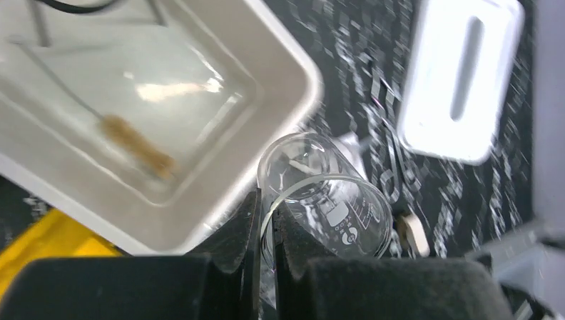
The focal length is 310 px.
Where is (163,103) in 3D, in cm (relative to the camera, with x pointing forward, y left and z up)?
(35.1, 13.8, 6.5)

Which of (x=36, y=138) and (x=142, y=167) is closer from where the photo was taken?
(x=36, y=138)

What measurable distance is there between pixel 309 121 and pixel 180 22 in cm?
20.5

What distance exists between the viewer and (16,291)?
31 mm

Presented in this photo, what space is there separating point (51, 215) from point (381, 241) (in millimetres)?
333

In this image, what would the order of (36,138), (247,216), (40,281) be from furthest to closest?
(36,138) → (247,216) → (40,281)

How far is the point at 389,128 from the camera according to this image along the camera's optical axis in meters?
0.491

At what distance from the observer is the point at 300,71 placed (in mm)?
265

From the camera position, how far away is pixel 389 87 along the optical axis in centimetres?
47.9

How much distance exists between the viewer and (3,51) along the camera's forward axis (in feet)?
0.939

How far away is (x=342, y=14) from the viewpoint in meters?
0.430

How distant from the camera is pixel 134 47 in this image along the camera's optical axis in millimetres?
331

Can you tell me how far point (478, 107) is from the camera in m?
0.541

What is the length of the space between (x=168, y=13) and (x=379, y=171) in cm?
37.1

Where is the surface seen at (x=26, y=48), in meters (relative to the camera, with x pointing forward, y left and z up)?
(0.293, 0.253, 0.110)

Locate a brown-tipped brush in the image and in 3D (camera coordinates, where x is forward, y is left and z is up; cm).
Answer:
[135, 141], at (34.3, 16.6, 2.1)

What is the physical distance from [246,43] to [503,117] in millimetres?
552
